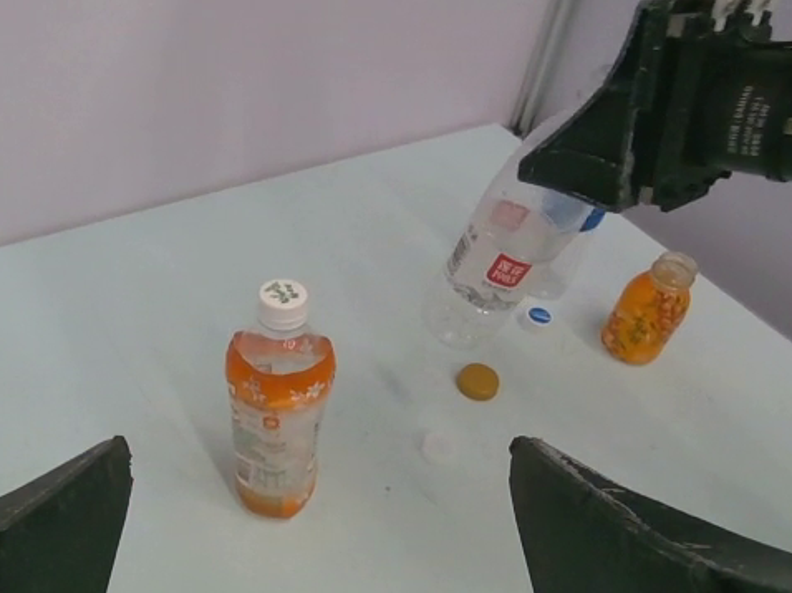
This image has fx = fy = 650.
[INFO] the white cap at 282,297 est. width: 28 mm.
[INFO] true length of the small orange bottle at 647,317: 119 mm.
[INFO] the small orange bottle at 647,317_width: 60 mm.
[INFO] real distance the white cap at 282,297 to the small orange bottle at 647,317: 427 mm.
